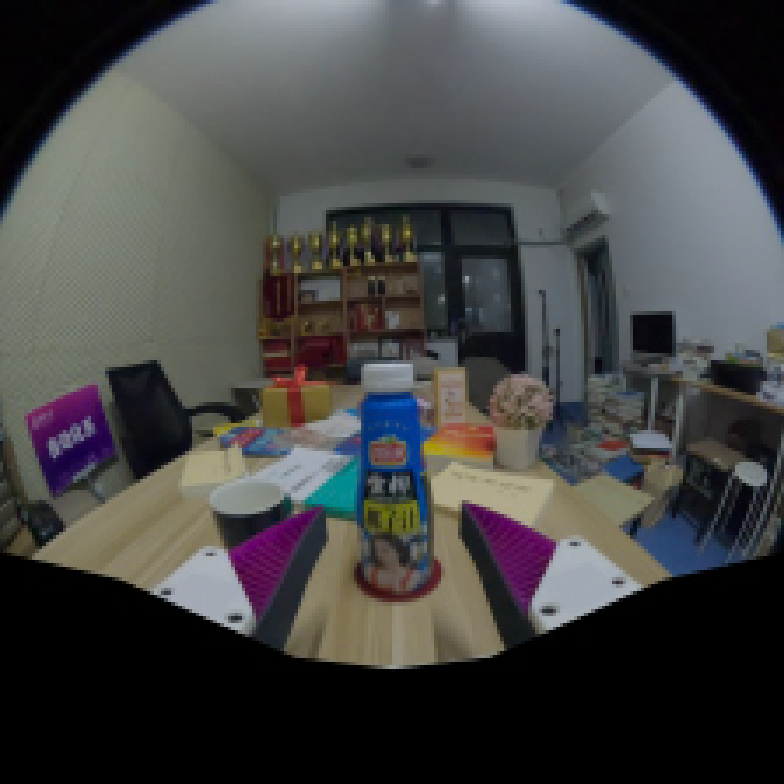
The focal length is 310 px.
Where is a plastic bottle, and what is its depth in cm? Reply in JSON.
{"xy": [393, 509], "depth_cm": 22.2}
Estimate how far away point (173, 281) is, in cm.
169.8
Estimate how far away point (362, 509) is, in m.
0.232
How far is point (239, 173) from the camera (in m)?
2.254
